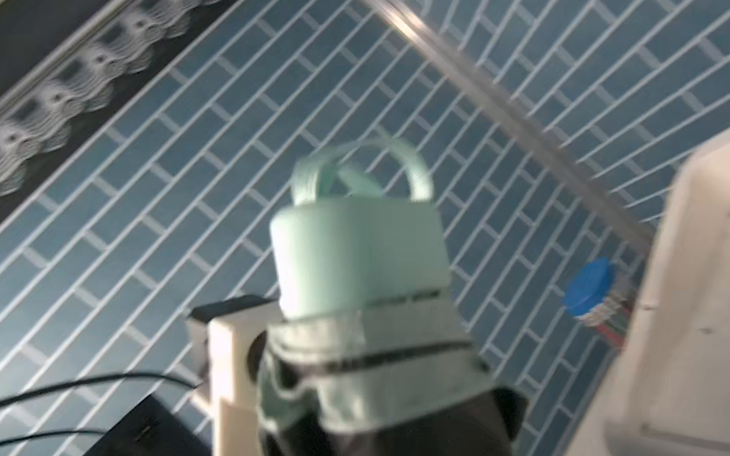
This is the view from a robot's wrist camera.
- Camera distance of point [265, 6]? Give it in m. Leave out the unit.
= 0.814
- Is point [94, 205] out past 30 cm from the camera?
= yes
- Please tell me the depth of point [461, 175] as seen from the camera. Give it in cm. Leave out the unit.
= 79.3
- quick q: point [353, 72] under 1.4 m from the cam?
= yes
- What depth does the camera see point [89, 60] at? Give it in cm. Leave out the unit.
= 76.3
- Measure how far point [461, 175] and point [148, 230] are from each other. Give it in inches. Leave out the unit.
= 19.9
